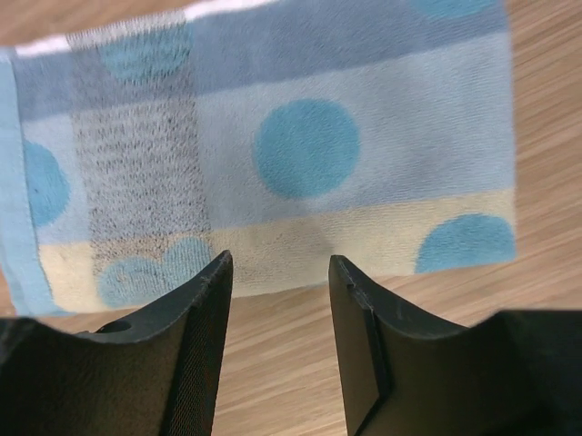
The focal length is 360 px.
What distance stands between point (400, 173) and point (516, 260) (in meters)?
0.070

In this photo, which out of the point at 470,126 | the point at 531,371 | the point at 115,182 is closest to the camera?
the point at 531,371

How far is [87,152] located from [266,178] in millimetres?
92

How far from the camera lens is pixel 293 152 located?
167 mm

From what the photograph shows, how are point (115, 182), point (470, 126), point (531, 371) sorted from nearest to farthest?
point (531, 371) < point (470, 126) < point (115, 182)

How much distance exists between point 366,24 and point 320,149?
0.057 meters

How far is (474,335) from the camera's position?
0.041 m

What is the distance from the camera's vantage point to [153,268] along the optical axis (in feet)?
0.596

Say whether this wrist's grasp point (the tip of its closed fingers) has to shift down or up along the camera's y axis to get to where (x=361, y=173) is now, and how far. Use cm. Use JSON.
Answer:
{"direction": "up", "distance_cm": 4.0}

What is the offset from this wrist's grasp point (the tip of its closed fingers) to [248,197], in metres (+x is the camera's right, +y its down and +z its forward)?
(-0.018, -0.029, 0.024)

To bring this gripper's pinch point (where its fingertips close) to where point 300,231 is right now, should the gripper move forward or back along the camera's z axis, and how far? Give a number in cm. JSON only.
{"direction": "forward", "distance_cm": 2.7}

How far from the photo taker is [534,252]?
16.8 cm

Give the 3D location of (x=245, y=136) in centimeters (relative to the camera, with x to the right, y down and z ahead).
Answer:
(-2.2, -4.0, 17.0)

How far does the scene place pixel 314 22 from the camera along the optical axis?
0.517 feet

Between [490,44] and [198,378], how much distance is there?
17.1 cm

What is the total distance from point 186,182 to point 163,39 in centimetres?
6.8

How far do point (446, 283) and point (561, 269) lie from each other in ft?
0.173

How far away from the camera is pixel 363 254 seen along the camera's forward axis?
0.177 m

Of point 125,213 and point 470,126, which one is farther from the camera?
point 125,213

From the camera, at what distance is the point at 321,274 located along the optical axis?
0.599 ft

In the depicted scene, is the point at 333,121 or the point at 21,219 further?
the point at 21,219

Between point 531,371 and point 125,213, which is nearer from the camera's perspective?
point 531,371

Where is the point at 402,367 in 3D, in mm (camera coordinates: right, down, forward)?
(19, 25, 61)

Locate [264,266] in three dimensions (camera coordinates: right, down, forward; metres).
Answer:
(-0.014, 0.024, 0.185)

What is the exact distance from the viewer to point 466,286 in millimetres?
175

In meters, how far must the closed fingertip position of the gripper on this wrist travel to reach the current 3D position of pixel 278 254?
0.033

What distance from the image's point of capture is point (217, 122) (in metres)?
0.172
